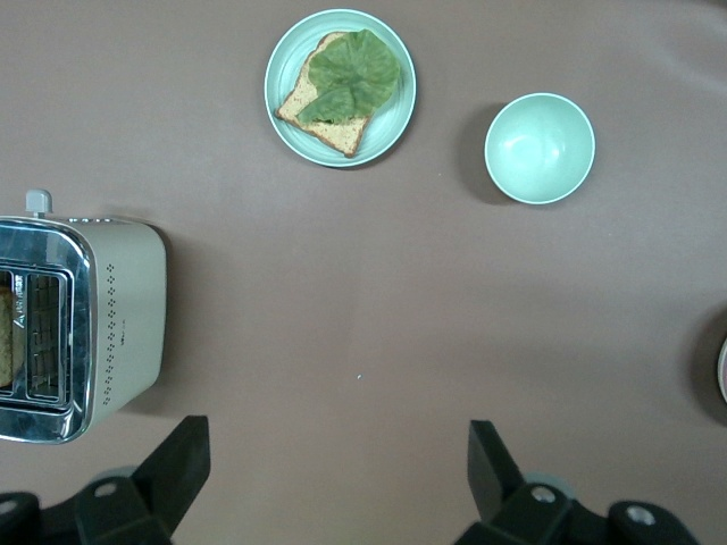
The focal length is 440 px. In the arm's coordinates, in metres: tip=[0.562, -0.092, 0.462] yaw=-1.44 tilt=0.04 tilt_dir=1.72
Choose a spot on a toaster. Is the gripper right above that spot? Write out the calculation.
Toaster: at (82, 278)
Spot straight below the gripper: (374, 292)
Offset right in the picture ≈ -0.301 m
Offset up in the picture ≈ 0.040 m
Picture right, in the arm's axes = (cos(yaw), sin(yaw)) = (cos(-1.44), sin(-1.44)) = (0.130, -0.991)
Picture up, in the arm's axes = (-sin(yaw), cos(yaw)) = (0.991, 0.130)
Move = offset right × picture right + offset up × picture up = -0.301 × (0.130, -0.991) + 0.040 × (0.991, 0.130) = (0.001, 0.303) m
Goal = tip + move = (0.562, -0.092) + (0.001, 0.303) = (0.563, 0.211) m
Length of the move = √(0.001² + 0.303²) = 0.303 m
Lined up (within 0.02 m)? 0.303 ≥ 0.02, so no
